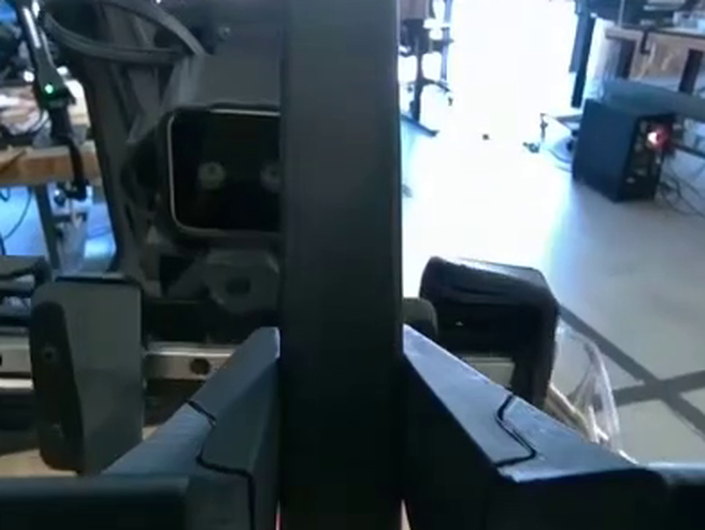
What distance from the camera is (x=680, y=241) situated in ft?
10.046

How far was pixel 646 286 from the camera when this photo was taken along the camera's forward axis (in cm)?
264.2

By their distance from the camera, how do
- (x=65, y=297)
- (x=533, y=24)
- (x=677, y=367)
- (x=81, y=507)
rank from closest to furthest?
(x=81, y=507), (x=65, y=297), (x=677, y=367), (x=533, y=24)

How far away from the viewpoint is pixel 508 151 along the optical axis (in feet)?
14.660

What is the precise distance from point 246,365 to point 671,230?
11.496 feet

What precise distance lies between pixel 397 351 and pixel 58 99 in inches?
58.16

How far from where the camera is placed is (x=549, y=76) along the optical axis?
4.927 meters

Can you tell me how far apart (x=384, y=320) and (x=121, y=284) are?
86mm

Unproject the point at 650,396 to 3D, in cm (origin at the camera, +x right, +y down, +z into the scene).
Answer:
(94.3, 41.9, 197.9)

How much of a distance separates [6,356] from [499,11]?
5.319 meters

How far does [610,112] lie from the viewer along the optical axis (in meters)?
3.552

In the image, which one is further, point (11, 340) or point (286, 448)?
point (11, 340)

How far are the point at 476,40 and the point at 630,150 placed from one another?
209.4 cm

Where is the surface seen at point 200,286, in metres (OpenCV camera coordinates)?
(-0.046, 0.006, 0.173)

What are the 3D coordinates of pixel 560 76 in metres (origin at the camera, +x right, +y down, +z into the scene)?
(1.656, -1.519, 4.889)

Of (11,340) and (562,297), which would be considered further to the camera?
(562,297)

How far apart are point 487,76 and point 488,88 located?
4.21 inches

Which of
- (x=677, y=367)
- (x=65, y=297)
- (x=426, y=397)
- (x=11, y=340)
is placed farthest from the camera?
(x=677, y=367)

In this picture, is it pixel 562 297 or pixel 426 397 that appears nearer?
pixel 426 397

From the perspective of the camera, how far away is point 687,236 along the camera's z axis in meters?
3.105

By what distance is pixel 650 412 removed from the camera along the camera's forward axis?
190.8cm

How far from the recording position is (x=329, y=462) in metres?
0.090

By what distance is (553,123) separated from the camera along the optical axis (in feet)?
15.681
